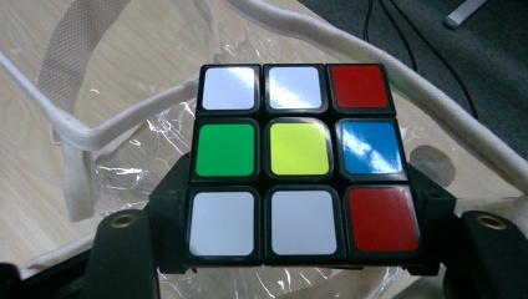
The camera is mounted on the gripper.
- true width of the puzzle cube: 5.9 centimetres
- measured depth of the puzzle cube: 7.5 centimetres
